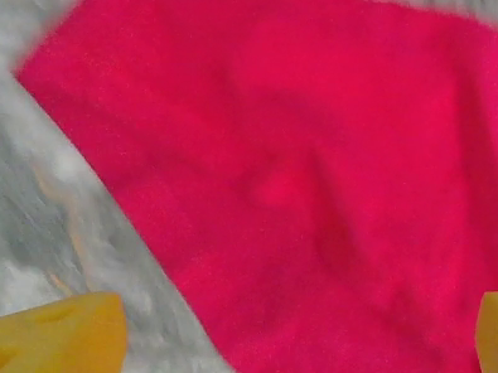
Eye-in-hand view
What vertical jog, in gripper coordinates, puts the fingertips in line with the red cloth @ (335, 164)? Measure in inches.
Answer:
You'd move 1.4 in down.
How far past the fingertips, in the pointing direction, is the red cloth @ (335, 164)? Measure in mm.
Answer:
Approx. 126 mm.
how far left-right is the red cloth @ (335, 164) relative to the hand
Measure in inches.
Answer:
Roughly 0.6 in to the right.
